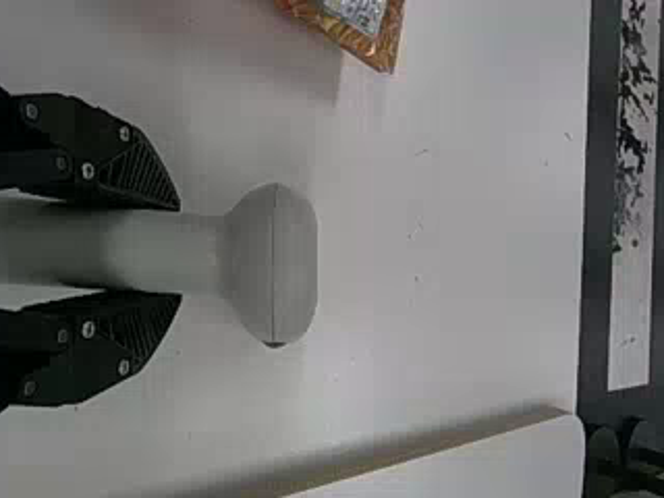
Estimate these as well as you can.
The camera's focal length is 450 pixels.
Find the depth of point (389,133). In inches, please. 11.6
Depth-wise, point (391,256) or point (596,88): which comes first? point (391,256)
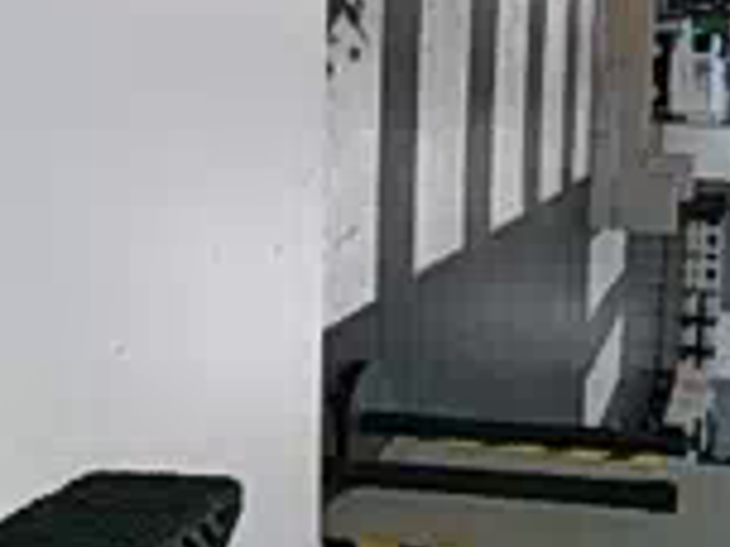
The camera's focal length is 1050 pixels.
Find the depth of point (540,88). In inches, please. 187.7
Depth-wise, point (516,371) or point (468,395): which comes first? point (468,395)
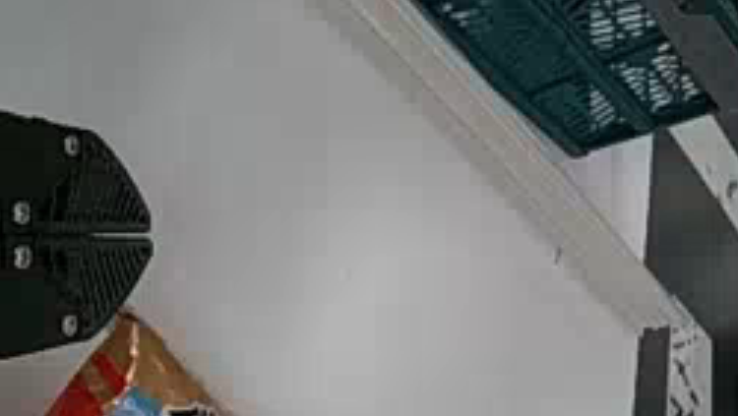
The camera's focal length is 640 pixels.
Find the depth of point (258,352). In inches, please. 11.8
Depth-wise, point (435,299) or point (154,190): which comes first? point (154,190)
